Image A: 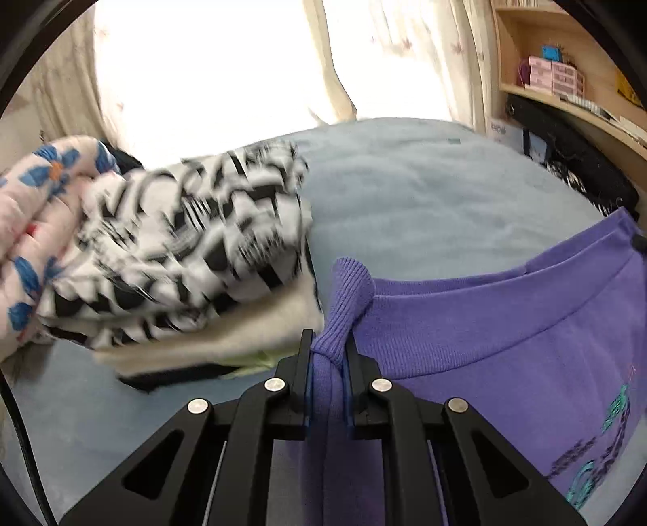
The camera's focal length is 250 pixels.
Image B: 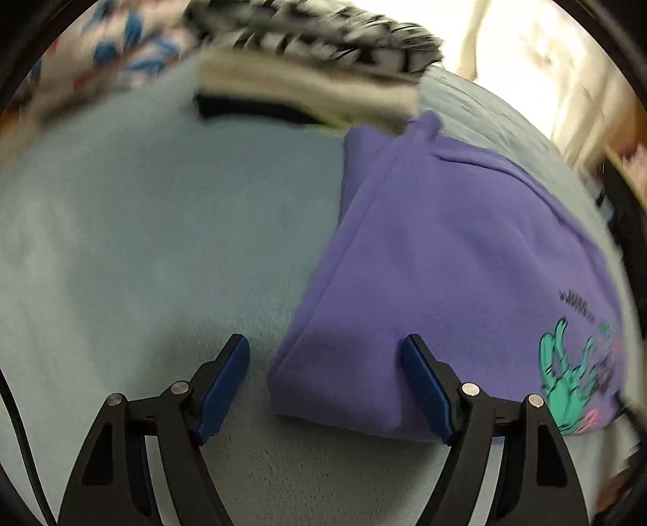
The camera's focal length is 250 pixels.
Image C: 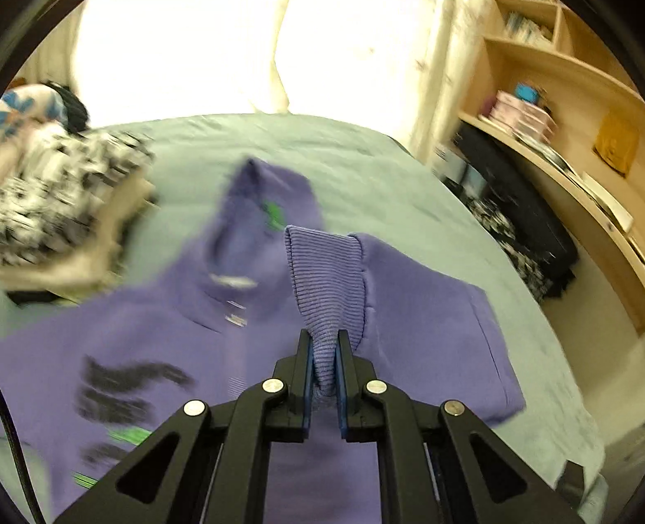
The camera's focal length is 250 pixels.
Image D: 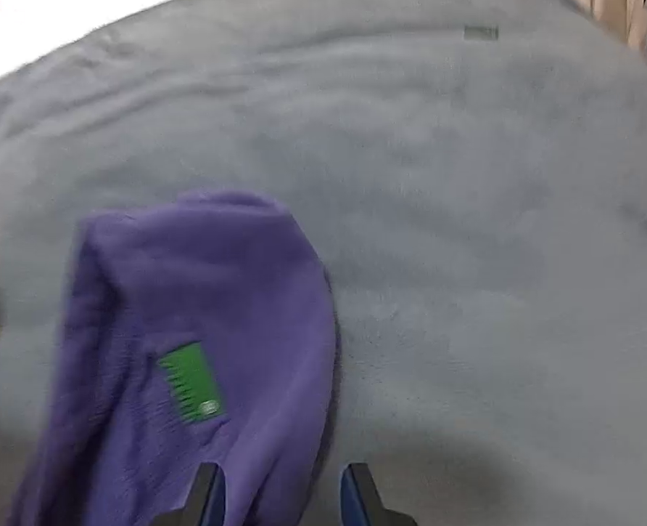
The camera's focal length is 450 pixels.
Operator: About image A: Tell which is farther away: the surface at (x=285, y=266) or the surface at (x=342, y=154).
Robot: surface at (x=342, y=154)
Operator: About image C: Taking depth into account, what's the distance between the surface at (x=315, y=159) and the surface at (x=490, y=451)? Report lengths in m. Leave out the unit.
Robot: 0.648
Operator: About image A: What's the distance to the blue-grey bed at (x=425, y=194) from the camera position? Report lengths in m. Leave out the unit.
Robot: 0.416
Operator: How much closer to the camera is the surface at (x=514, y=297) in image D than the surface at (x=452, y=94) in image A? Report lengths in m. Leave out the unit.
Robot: 0.551
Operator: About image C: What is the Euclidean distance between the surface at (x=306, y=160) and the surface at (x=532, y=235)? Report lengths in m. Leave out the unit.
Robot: 0.797
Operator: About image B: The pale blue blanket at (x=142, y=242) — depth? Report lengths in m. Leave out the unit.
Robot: 0.129
